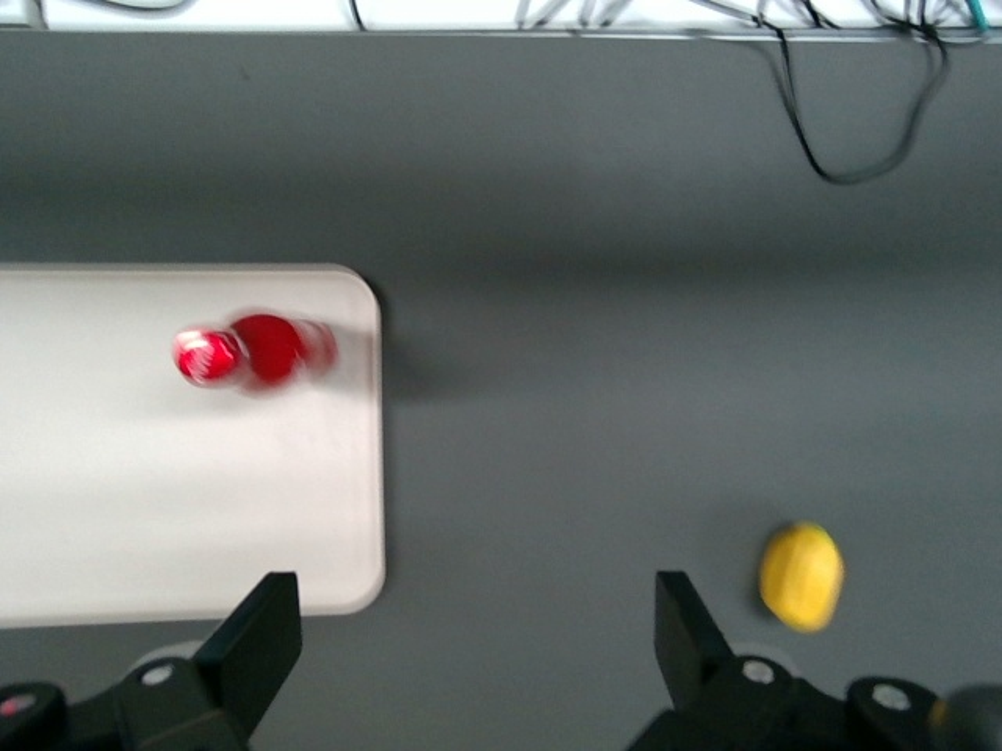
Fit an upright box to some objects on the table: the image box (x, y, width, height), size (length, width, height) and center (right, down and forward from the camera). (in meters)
- yellow mango: [759, 523, 85, 109]; [0.079, 0.049, 0.050]; [0.236, 0.157, 0.480] m

